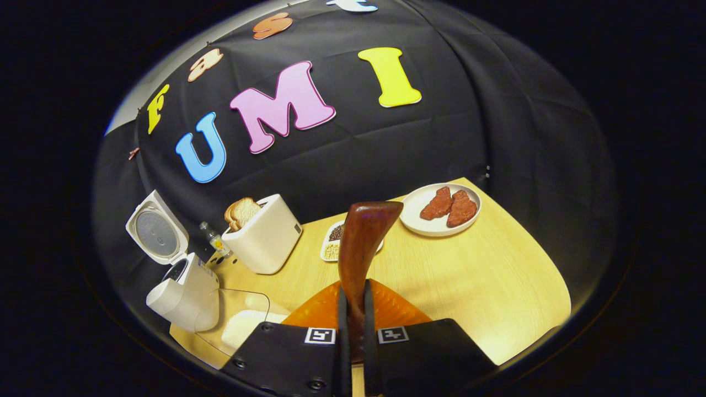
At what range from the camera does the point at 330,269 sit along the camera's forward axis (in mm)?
354

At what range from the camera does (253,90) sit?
449mm

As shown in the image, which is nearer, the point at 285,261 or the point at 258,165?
the point at 285,261

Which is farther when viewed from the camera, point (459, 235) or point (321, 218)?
point (321, 218)

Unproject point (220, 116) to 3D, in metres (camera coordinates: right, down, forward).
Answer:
(-0.547, -0.400, 0.484)

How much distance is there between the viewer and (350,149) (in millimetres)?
570

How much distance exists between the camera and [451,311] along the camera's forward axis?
0.168m

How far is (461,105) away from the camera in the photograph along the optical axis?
47.3 centimetres

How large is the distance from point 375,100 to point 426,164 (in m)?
0.308

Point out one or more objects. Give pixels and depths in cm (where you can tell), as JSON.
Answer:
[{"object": "wooden spoon", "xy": [361, 248], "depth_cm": 9.1}, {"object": "toaster", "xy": [265, 231], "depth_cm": 40.3}, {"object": "desk", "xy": [469, 275], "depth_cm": 20.5}, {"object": "clear rice container", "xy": [246, 322]}]

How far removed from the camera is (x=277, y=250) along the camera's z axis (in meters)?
0.422

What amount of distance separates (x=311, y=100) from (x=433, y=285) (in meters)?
0.650

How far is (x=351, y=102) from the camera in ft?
1.620

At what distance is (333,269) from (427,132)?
558 millimetres

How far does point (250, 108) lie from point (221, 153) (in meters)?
0.244

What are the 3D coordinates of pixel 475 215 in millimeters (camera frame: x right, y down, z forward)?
(224, 28, 272)

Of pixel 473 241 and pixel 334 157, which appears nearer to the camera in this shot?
pixel 473 241

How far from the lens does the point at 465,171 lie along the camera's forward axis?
0.594m
